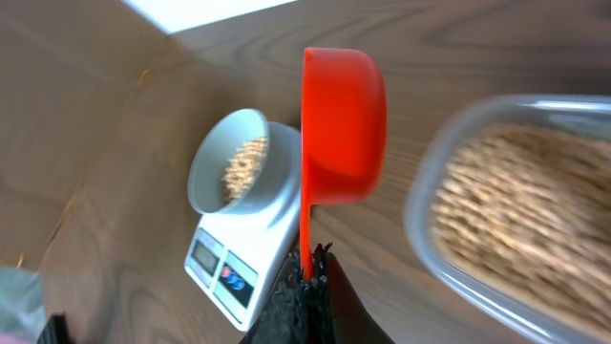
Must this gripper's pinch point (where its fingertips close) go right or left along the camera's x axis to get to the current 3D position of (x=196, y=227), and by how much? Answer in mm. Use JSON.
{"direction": "left", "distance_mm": 159}

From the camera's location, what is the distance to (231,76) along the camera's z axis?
590mm

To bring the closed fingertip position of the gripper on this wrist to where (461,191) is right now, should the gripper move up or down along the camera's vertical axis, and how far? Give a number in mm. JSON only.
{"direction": "up", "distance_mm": 22}

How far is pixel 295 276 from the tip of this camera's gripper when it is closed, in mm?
11

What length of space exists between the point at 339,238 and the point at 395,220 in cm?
5.9

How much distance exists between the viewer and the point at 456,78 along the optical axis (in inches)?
11.45

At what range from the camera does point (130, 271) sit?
538 millimetres

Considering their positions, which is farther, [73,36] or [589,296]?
[73,36]

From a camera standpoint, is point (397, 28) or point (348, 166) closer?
point (348, 166)

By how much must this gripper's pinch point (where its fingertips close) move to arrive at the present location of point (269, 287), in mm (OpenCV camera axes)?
(-34, 86, 224)

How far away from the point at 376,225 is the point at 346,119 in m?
0.20

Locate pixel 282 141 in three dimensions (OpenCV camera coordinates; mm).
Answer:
(-21, -29, 320)

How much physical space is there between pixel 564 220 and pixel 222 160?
321 millimetres

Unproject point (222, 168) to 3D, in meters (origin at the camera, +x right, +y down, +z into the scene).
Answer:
(-0.096, -0.002, 0.376)

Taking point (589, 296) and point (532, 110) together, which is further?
point (532, 110)

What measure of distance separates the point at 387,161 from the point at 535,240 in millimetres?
149

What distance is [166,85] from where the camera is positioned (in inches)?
31.73

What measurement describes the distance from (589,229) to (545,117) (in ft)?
0.21

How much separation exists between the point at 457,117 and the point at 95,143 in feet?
3.35

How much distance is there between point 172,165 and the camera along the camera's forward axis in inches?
23.51

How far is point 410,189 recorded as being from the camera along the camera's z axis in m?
0.28

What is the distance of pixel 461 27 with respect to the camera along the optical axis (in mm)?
311

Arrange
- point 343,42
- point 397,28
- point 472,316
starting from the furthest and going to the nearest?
1. point 343,42
2. point 397,28
3. point 472,316

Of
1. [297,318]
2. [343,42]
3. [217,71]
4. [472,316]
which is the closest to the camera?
[297,318]

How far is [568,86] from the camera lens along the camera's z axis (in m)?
0.23

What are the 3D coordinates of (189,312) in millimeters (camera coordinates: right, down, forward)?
(-146, 184, 398)

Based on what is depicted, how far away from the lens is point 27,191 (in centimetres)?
85.9
